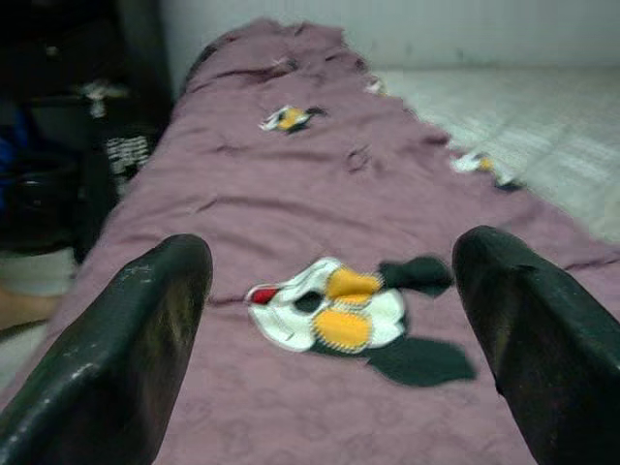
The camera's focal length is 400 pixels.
Input: From the camera, how far is the spot at (533, 177)? (in centimeters)
Output: 51.5
Input: From the camera, how far is the spot at (191, 334)? (in centimeters)
Output: 9.0
Input: From the camera, how far is the spot at (345, 232)? (in centimeters)
Output: 33.6
Input: From the camera, how far is the spot at (373, 325)? (in centimeters)
Output: 24.7
Input: From the camera, how far is the spot at (187, 354)? (in centimeters)
Output: 8.7
Input: From the camera, how far is the spot at (91, 279)? (in centimeters)
Output: 31.8
Input: Tell me the distance between the camera and the spot at (117, 95). (in centimeters)
Output: 95.1
